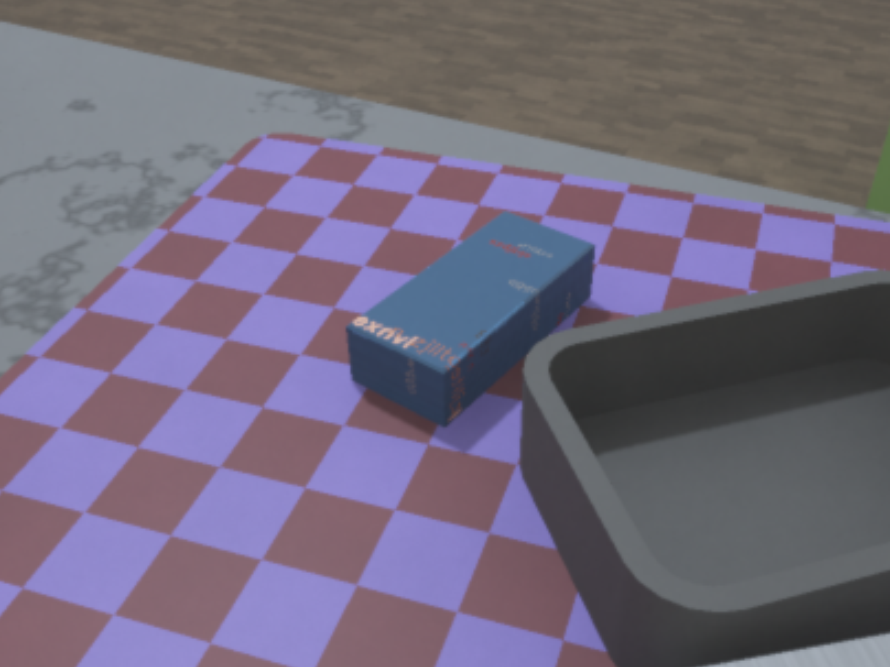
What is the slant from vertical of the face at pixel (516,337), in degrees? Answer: 0 deg
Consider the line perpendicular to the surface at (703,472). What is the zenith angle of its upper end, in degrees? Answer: 0 deg
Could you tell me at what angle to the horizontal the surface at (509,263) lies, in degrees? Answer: 0 deg
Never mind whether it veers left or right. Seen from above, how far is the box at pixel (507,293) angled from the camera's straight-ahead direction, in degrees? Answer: 39 deg
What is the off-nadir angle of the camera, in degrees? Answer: 52 deg
